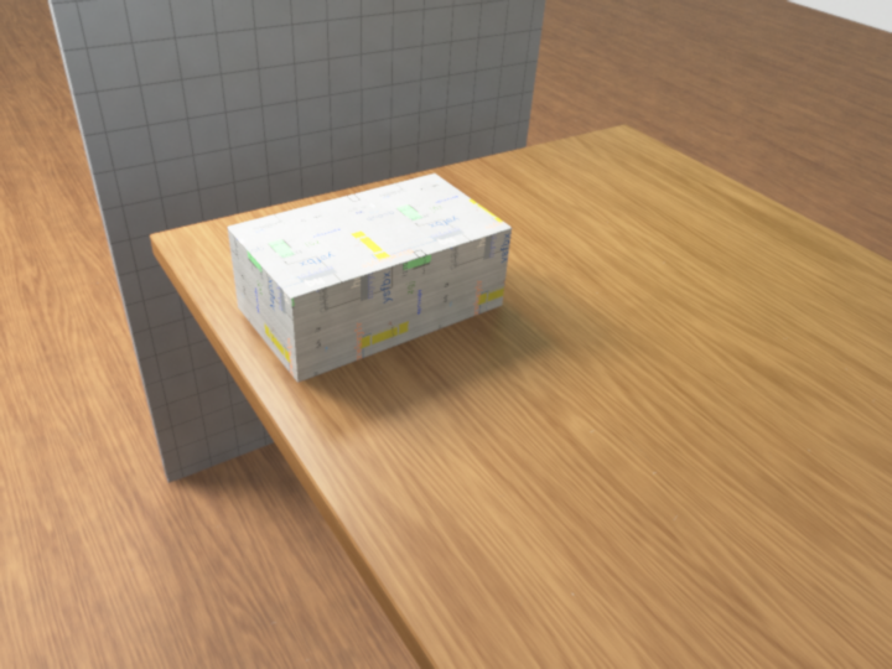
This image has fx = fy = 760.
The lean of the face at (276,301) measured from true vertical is 0 degrees.
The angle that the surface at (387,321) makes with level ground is 90 degrees.
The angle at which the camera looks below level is 38 degrees.
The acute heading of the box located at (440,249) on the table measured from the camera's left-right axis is 35 degrees.
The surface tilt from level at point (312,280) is 0 degrees.
